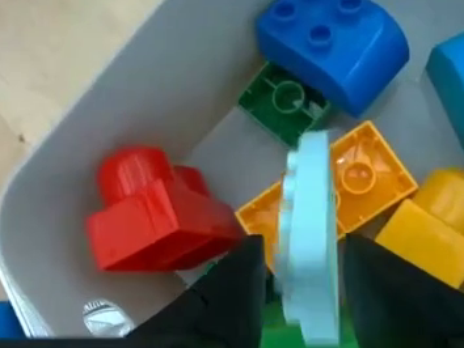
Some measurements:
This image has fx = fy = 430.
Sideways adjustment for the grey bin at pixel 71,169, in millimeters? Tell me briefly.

Something like 74 millimetres to the left.

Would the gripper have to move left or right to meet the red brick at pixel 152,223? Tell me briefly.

Left, I think.

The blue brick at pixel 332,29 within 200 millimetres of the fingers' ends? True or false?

true

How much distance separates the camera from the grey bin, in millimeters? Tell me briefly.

140 millimetres or so.

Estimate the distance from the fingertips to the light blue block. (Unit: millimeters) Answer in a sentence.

The fingertips are 20 millimetres from the light blue block.

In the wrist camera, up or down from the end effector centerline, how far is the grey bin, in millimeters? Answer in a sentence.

Nudge it 9 millimetres up.

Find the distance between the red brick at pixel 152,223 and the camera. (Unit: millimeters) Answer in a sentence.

The red brick at pixel 152,223 sits about 131 millimetres away.

